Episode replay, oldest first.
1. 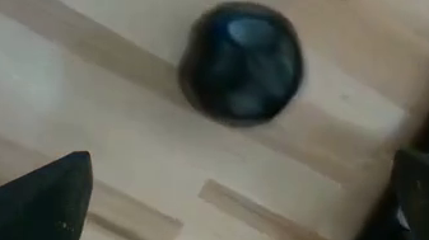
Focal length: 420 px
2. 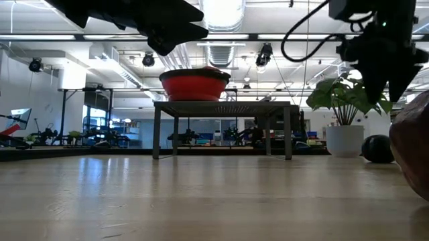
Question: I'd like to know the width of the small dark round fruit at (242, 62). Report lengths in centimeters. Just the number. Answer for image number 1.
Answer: 5.3

